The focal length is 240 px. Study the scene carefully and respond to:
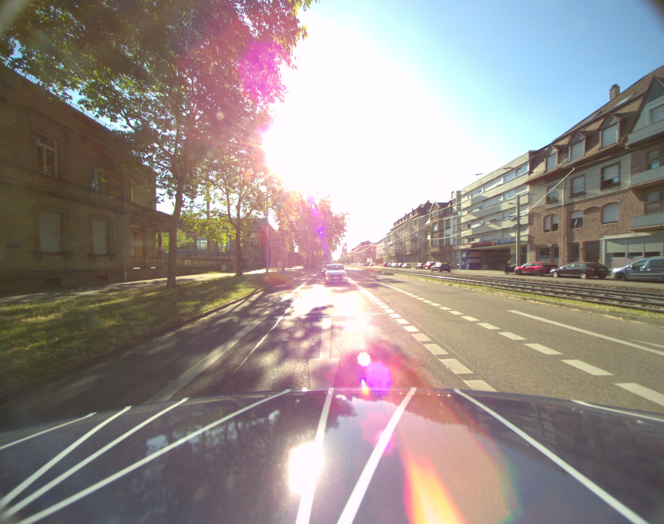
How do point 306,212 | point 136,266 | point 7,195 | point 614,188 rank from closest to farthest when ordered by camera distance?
point 7,195 → point 136,266 → point 614,188 → point 306,212

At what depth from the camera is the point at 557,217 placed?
28560 millimetres

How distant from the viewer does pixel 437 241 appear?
191ft

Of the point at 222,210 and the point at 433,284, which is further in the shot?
the point at 222,210

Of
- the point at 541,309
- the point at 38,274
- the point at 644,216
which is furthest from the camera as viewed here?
the point at 644,216

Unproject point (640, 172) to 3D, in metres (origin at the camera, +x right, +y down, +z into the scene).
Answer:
(26.16, -7.58, 20.83)

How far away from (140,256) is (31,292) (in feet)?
31.5

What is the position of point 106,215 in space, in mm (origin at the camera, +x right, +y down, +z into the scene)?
(-14024, -2892, 15155)

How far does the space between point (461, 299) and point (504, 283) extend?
1005cm

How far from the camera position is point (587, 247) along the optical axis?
25350 millimetres

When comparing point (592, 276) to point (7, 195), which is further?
point (592, 276)

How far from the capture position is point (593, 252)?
24555mm

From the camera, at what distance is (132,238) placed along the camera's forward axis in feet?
64.8

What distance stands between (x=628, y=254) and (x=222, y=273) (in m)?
40.0

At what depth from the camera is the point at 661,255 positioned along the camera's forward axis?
1942cm

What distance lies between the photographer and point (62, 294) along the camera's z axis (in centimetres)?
1114

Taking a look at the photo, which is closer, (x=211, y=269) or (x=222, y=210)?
(x=222, y=210)

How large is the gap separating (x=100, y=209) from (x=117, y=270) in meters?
3.88

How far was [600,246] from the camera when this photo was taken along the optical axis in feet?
78.0

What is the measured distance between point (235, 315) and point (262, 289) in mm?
6439

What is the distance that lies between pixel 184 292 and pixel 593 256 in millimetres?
36049

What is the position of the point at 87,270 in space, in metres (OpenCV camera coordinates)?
(-14.00, 0.47, 13.88)

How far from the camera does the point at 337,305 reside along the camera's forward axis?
9550 millimetres
